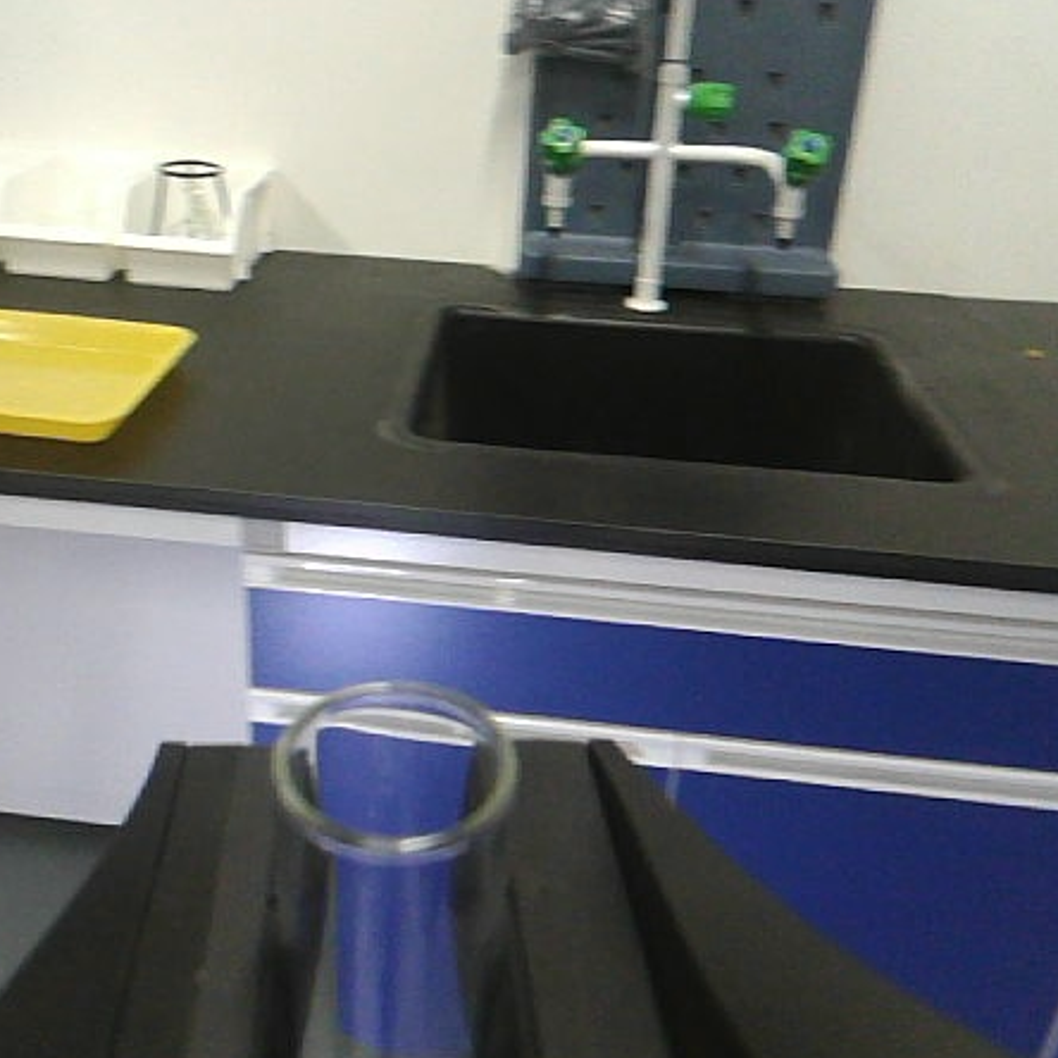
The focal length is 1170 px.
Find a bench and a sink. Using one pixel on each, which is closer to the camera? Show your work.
Bench: at (313, 444), depth ≈ 106.9 cm
Sink: at (680, 396), depth ≈ 144.9 cm
Depths: 106.9 < 144.9
Closer: bench
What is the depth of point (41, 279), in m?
1.478
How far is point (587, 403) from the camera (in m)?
1.463
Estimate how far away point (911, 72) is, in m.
1.457
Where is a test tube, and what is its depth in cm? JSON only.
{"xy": [394, 992], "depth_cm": 9.5}
